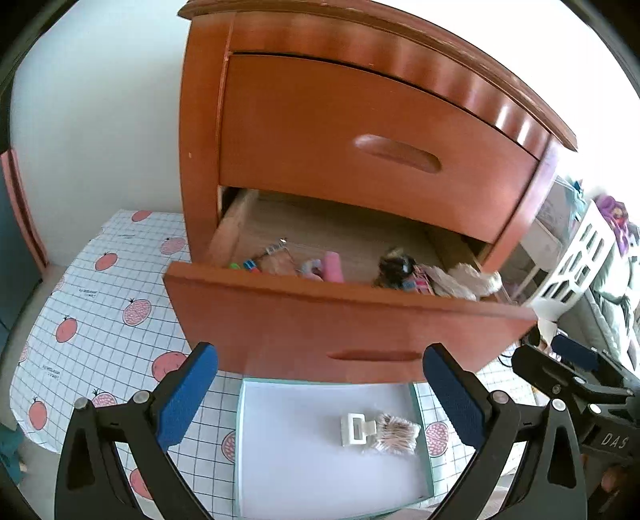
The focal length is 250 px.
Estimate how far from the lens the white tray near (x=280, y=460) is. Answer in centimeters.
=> around 29.0 centimeters
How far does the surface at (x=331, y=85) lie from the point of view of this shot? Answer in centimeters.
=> around 16.7 centimeters
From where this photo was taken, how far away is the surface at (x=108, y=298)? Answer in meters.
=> around 0.410 meters
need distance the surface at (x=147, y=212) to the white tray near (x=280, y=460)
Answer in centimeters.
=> around 78.7 centimeters
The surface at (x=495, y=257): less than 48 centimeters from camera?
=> yep
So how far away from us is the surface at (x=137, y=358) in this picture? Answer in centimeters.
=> around 34.6 centimeters
